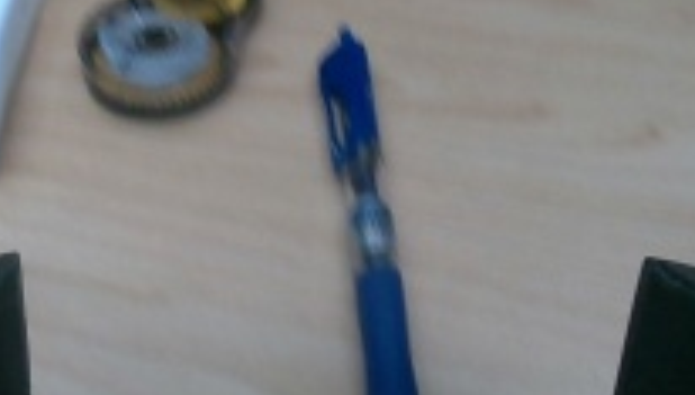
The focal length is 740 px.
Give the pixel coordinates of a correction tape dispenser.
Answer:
(170, 18)

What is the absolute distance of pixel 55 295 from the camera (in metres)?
0.18

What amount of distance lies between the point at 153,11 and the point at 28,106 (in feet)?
0.16

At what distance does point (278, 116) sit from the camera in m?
0.23

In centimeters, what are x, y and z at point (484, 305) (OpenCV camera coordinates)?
(3.3, 2.7, 18.8)

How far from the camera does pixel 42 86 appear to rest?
0.23 m

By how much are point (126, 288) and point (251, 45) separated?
10.0 cm

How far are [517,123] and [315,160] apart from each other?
6.3cm

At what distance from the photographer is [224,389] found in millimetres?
166

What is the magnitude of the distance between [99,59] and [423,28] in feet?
0.35

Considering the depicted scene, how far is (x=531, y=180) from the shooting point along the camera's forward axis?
216mm

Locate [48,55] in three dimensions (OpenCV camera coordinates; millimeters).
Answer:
(-99, -47, 236)

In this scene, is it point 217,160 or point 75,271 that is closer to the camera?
point 75,271

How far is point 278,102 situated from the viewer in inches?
9.02

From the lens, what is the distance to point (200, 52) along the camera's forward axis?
222 mm

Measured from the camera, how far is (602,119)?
0.767 feet

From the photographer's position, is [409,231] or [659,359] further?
[409,231]

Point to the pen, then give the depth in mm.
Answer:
(386, 322), 170 mm

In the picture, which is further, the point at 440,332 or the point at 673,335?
the point at 440,332
